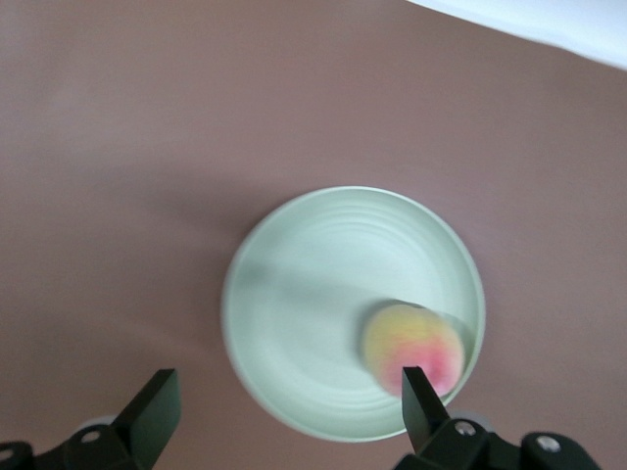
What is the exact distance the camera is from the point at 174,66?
0.354m

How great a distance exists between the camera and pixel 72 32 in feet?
1.175

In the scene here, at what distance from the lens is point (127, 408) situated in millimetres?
118

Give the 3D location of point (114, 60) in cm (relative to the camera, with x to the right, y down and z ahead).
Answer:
(-19.2, -16.8, 35.7)

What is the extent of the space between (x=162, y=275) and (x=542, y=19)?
0.420 m

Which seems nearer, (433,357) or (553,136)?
(433,357)

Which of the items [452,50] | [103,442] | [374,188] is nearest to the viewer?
[103,442]

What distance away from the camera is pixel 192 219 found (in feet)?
1.170

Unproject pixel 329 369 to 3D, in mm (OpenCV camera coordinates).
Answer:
(13, 123, 348)

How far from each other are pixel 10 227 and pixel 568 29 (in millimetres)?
554

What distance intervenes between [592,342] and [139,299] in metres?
0.420

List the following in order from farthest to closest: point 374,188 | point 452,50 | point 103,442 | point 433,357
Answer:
1. point 452,50
2. point 374,188
3. point 433,357
4. point 103,442

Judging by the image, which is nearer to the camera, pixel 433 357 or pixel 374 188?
pixel 433 357

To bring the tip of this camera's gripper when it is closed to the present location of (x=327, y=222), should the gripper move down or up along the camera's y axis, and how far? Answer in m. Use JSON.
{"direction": "up", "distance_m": 0.072}

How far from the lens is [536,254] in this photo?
0.339 meters

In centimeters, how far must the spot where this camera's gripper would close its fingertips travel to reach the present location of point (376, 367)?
15.5

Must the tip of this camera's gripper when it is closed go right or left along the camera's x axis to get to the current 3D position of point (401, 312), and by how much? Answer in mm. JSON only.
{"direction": "right", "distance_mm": 80}

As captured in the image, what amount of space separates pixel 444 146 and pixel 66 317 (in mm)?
396

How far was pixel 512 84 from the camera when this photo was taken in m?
0.338

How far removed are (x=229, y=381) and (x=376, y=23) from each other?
1.183ft

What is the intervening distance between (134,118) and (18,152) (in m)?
0.121

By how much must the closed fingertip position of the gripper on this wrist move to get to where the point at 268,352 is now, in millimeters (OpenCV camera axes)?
(-32, 47, 183)

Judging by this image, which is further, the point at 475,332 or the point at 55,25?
the point at 55,25

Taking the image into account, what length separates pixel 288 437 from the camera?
0.357 meters

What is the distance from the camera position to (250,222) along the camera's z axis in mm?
354

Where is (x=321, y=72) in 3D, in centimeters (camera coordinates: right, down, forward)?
(0.5, -15.1, 34.7)

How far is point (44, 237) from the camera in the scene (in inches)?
14.41
